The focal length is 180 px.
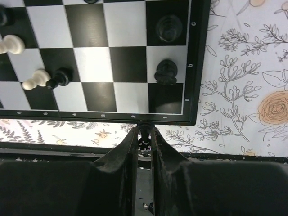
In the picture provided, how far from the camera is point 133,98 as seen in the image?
0.17 metres

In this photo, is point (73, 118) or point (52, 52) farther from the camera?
point (73, 118)

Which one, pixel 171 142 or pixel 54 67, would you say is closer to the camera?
pixel 54 67

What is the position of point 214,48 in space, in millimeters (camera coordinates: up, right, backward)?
(54, 61, -154)

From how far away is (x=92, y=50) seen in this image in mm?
149

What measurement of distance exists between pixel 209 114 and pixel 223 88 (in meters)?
0.03

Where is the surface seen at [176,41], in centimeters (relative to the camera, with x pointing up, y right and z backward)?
(5.4, 2.4, -13.9)

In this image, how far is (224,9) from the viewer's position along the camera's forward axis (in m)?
0.14

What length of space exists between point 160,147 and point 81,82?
0.349 feet

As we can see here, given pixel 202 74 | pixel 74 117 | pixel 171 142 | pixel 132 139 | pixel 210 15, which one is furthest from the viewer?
pixel 171 142

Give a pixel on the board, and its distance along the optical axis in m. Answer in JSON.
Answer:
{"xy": [194, 67], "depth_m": 0.148}

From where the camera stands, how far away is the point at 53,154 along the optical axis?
0.24 metres

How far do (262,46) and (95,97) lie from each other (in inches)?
6.15

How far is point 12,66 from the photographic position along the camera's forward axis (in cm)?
16.6

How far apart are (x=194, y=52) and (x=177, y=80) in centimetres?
2.7

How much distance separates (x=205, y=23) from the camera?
0.13 metres

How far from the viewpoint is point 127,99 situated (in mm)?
169

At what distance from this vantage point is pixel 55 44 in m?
0.15
